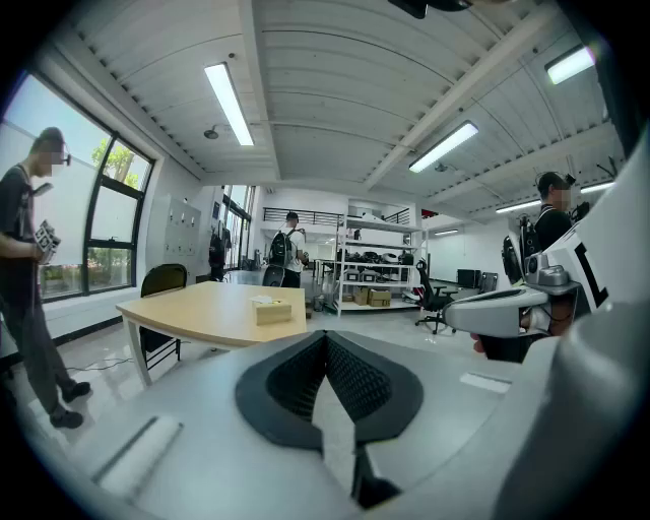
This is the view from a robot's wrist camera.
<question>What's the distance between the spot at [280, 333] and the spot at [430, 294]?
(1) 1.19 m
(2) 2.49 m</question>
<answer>(2)</answer>
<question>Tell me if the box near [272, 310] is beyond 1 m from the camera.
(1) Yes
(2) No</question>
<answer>(2)</answer>
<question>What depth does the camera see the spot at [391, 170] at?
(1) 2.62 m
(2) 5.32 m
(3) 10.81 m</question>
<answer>(1)</answer>
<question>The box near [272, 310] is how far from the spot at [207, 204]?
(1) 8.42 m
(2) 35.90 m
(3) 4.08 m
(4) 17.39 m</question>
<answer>(3)</answer>
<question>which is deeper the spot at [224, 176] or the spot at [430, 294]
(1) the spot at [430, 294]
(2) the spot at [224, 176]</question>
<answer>(2)</answer>
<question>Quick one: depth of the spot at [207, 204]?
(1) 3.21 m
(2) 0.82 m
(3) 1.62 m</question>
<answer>(1)</answer>
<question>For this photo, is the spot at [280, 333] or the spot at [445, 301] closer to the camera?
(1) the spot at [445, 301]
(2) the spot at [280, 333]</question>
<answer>(2)</answer>
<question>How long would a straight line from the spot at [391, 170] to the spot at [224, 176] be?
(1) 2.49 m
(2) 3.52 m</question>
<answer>(2)</answer>
